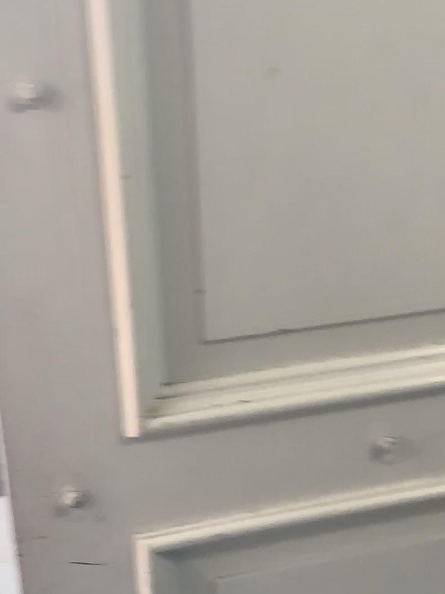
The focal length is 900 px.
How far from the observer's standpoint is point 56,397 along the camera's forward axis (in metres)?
0.89

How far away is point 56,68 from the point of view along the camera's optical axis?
78 cm

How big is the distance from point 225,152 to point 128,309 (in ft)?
0.58

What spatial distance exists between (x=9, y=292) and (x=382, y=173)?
1.26ft

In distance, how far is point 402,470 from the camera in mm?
1022

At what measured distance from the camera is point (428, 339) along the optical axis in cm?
99

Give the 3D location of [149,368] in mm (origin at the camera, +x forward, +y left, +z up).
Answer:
(901, 73, -71)

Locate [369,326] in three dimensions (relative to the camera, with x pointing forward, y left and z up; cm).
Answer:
(97, -16, -3)

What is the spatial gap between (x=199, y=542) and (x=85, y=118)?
0.48 m

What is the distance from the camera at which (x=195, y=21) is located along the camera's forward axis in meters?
0.81

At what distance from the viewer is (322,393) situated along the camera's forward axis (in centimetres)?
95

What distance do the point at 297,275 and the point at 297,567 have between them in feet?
1.18

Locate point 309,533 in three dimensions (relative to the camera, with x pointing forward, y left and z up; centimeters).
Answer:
(104, -10, -27)

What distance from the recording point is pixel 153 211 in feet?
2.83

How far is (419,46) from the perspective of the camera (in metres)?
0.86

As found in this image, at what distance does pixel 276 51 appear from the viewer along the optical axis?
2.73ft
